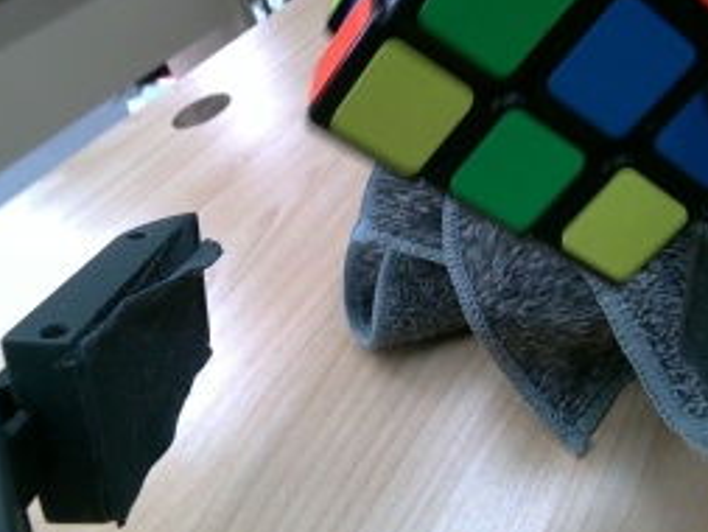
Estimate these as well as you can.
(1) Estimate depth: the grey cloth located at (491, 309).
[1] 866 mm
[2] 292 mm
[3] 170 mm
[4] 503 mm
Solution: [3] 170 mm
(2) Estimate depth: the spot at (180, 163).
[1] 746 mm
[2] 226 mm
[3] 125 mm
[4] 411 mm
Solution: [4] 411 mm
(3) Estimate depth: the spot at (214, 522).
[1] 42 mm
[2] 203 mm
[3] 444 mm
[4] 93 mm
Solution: [2] 203 mm
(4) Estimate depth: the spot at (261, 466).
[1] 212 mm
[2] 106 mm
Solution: [1] 212 mm
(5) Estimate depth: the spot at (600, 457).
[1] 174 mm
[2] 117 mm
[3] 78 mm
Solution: [1] 174 mm
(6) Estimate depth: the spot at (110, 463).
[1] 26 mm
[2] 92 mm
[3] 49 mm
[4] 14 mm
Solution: [2] 92 mm
